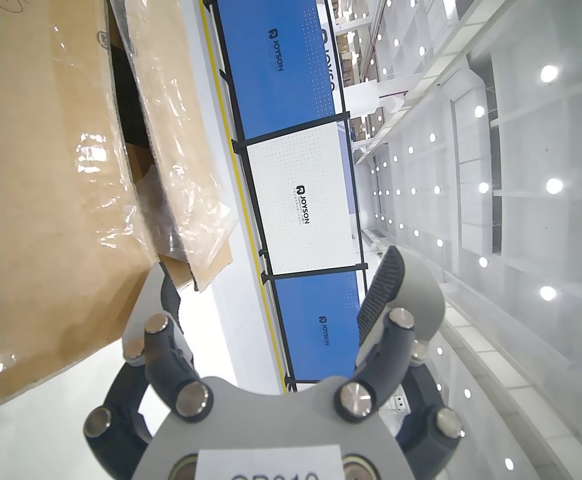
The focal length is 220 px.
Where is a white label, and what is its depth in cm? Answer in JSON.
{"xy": [306, 462], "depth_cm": 4.6}
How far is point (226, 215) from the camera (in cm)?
23.7
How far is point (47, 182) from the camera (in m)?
0.089
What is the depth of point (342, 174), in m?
2.149
